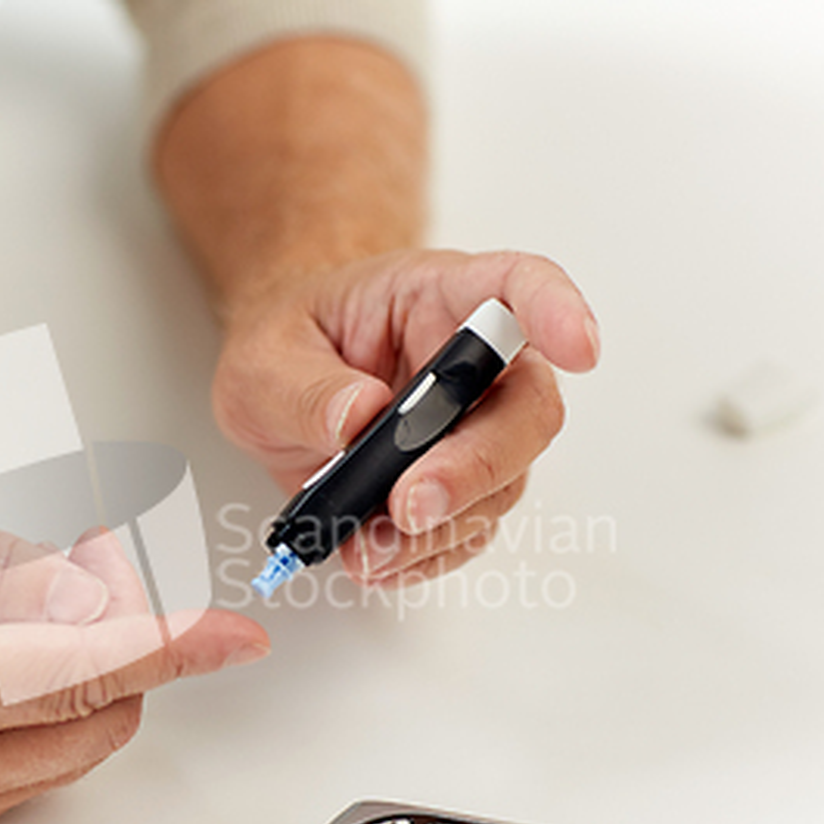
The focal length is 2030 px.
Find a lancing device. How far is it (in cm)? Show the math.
Pixel: (390, 446)
Edge pixels: (256, 589), (511, 315)
Apparent size = √((511 - 256)² + (589 - 315)²) = 374 px
Physical size ≈ 10.4 cm
Distance from the camera = focal length · physical size / apparent size = 2030 · 10.4 / 374 = 56.4 cm
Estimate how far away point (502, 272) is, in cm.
58.2
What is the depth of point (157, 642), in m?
0.524
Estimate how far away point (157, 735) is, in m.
0.588
